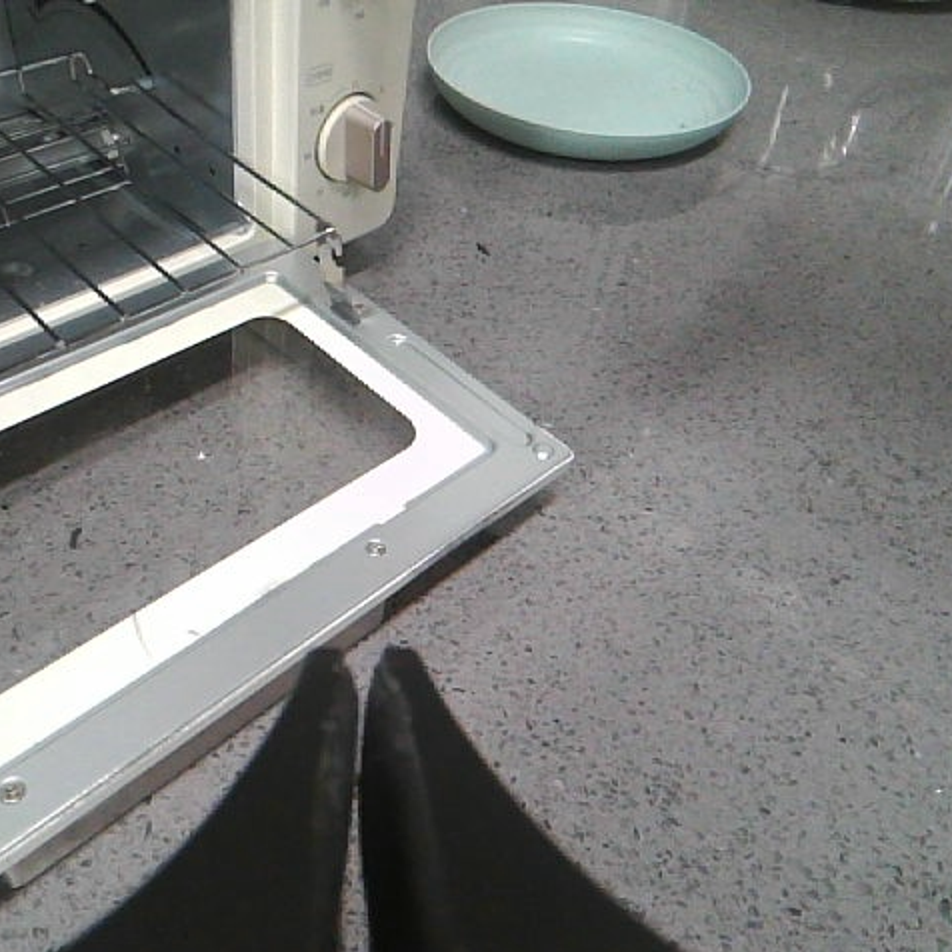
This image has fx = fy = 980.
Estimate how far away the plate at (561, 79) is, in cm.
59.2
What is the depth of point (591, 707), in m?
0.305
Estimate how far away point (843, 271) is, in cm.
49.3
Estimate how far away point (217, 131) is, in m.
0.407
